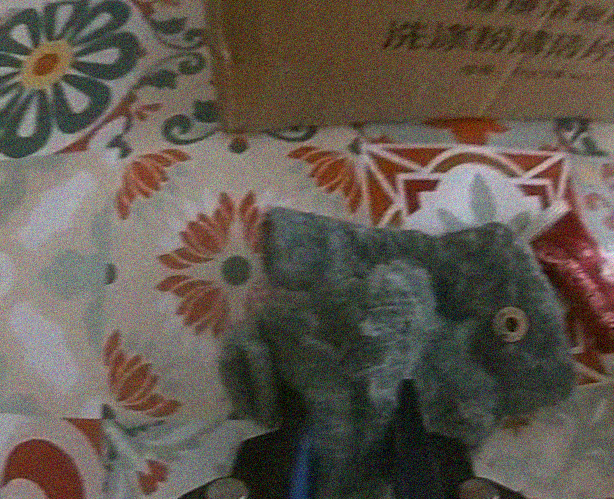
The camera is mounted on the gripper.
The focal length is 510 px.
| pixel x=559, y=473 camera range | 15.4 cm |
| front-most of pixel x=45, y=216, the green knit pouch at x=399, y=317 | The green knit pouch at x=399, y=317 |
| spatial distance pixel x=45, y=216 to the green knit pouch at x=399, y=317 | 13.8 cm |
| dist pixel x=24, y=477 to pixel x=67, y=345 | 5.0 cm |
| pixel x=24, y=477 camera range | 14.4 cm |
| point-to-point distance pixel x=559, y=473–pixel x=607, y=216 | 11.0 cm |
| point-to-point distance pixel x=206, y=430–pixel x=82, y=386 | 4.5 cm |
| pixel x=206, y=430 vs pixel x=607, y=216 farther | Pixel x=607, y=216 |
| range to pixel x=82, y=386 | 15.7 cm |
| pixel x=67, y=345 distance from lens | 16.2 cm |
